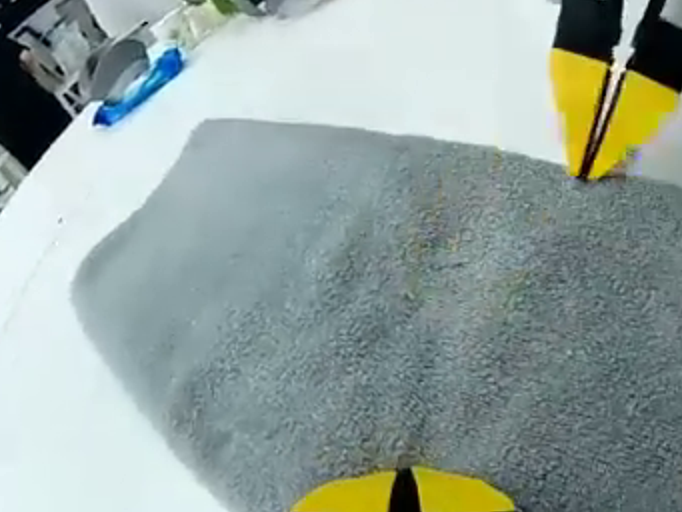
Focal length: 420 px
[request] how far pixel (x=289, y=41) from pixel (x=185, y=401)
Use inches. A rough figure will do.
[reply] 16 inches
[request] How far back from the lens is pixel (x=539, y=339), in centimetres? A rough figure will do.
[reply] 12 centimetres
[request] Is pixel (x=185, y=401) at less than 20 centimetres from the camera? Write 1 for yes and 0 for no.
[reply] 1
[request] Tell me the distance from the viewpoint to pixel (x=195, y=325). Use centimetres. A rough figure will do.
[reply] 19 centimetres
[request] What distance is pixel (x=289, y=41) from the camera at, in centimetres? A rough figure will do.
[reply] 44 centimetres
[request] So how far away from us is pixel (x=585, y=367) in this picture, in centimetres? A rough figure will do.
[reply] 11 centimetres
